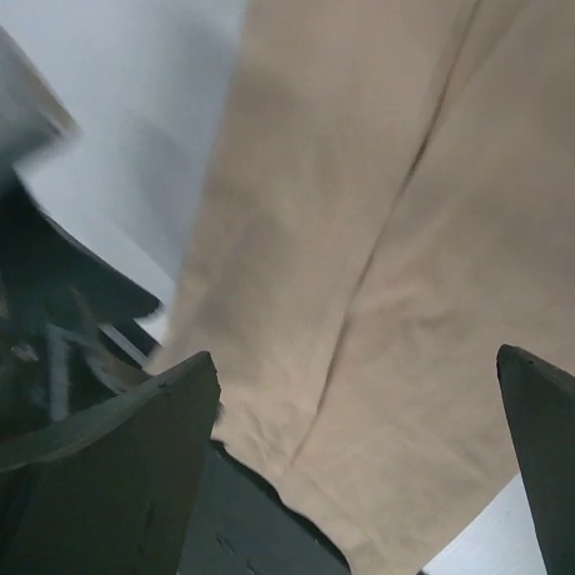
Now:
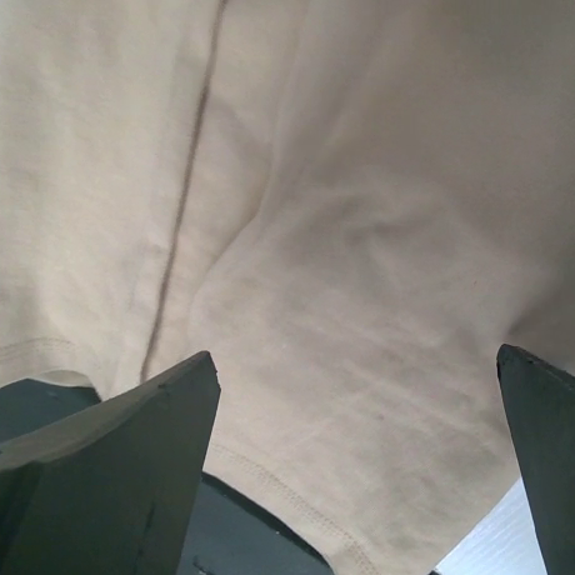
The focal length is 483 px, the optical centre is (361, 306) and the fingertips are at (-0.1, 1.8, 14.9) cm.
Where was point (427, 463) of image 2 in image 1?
[431, 481]
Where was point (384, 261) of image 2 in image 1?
[419, 340]
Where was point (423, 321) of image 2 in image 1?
[440, 382]
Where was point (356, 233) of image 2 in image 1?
[404, 319]
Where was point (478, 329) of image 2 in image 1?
[476, 392]
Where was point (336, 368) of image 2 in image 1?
[377, 406]
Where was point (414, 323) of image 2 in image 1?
[434, 382]
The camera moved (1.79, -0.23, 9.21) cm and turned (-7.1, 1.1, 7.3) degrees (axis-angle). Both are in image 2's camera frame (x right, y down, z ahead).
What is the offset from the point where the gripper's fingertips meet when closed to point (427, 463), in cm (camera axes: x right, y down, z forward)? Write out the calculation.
Match in image 1: (431, 481)
Lens distortion: small
Without the rotation = (431, 481) rotated by (7.1, -1.1, -7.3) degrees = (436, 406)
Parallax in y = 406 - 463 = -57 px
Pixels from centre = 406 - 306 = 100 px
Depth = (focal length * move down - pixels from centre * move ahead) / parallax = (483 * (-0.23) - 100 * 9.21) / (-57) = (-111.09 - 921) / (-57) = -1032.09 / (-57) = 18.1 cm
Right of the camera = (x - centre x) * depth / focal length = (427 - 361) * 18.1 / 483 = 2.5 cm
Down from the camera = (y - centre y) * depth / focal length = (463 - 306) * 18.1 / 483 = 5.9 cm
From the fingertips = (right, down, depth) - fingertips = (2.5, 5.9, 18.1) - (-0.1, 1.8, 14.9) = (2.6, 4.1, 3.2) cm
Would closing now pinch that exact spot? no
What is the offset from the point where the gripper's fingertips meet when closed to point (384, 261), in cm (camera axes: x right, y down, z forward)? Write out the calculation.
Match in image 1: (419, 340)
Lens distortion: small
Without the rotation = (419, 340) rotated by (7.1, -1.1, -7.3) degrees = (410, 273)
Parallax in x = 410 - 384 = 26 px
Pixels from centre = 410 - 361 = 49 px
Depth = (focal length * move right - pixels from centre * move ahead) / parallax = (483 * 1.79 - 49 * 9.21) / 26 = (864.57 - 451.29) / 26 = 413.28 / 26 = 15.9 cm
Right of the camera = (x - centre x) * depth / focal length = (384 - 361) * 15.9 / 483 = 0.8 cm
Down from the camera = (y - centre y) * depth / focal length = (261 - 306) * 15.9 / 483 = -1.5 cm
From the fingertips = (right, down, depth) - fingertips = (0.8, -1.5, 15.9) - (-0.1, 1.8, 14.9) = (0.9, -3.3, 1.0) cm
Would closing now pinch that exact spot? no
